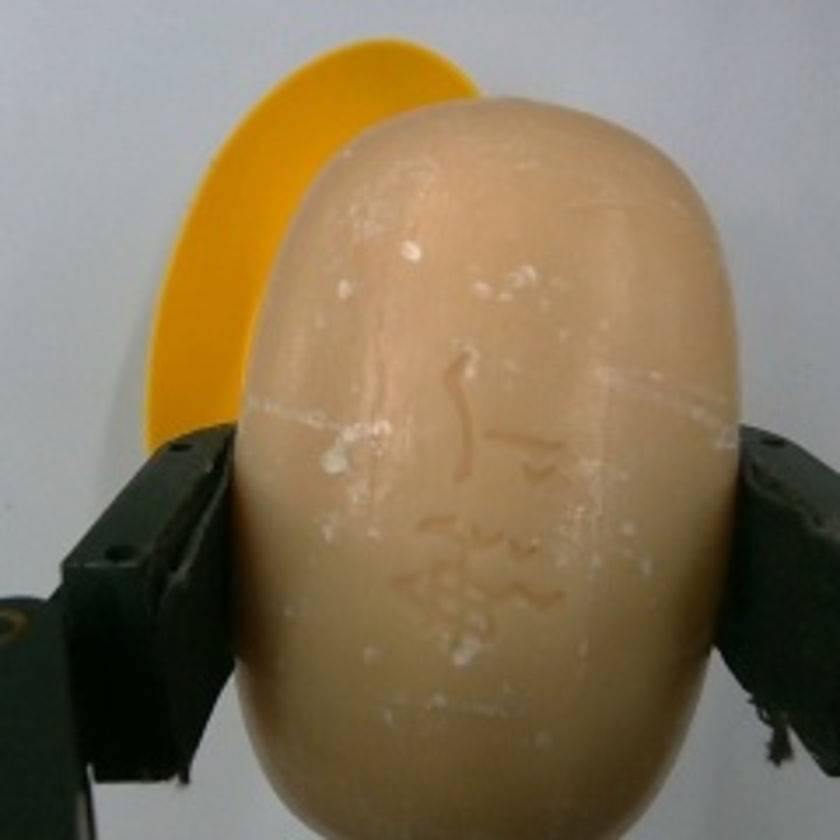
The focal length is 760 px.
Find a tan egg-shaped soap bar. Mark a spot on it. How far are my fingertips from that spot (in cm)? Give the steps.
Where the fingertips would meet: pixel (471, 470), depth ~ 11.4 cm
Tan egg-shaped soap bar: pixel (484, 432), depth ~ 7.3 cm
Ahead = object depth - fingertip depth = 7.3 - 11.4 = -4.1 cm
Right of the fingertips ~ -0.2 cm
Down from the fingertips ~ -0.6 cm
Distance = sqrt(ahead**2 + right**2 + down**2) = sqrt((-4.1)**2 + (-0.2)**2 + (-0.6)**2) = 4.1 cm
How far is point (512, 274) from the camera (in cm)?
7.5
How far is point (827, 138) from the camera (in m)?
0.21
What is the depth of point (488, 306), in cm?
7.5
